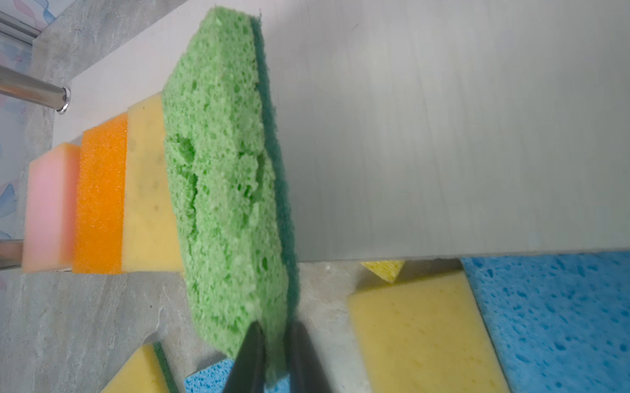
Query: Depth of the spot at column 133, row 251 from the viewer? In inches, please. Tell me briefly.
Result: 7.5 in or so.
Query: Compute the depth of the spot at column 301, row 26 in camera coordinates. In inches, please. Tell me briefly.
Result: Somewhere near 7.0 in.
Query: Find how much deeper the spot at column 30, row 362 is than the spot at column 263, row 257 in this image. In inches, please. Answer in a sentence.
Result: The gap is 11.8 in.
Query: What depth does the camera see the spot at column 340, row 178 at? In inches, please. Tell me briefly.
Result: 6.3 in or so.
Query: For this image, determine the depth of the spot at column 132, row 262. In inches, please. Tell me briefly.
Result: Somewhere near 7.4 in.
Query: Tell me the distance from the camera to the spot at column 109, row 62. In inches, please. Tell me briefly.
Result: Roughly 10.5 in from the viewpoint.
Query: What distance separates the spot at column 133, row 251 from the spot at column 109, row 62? In inches, please. Answer in a sentence.
Result: That's roughly 8.0 in.
Query: Estimate, in the real 3D scene, the distance from the spot at column 301, row 26 to the spot at column 30, row 362. In inches, please. Answer in a sentence.
Result: It's about 22.5 in.
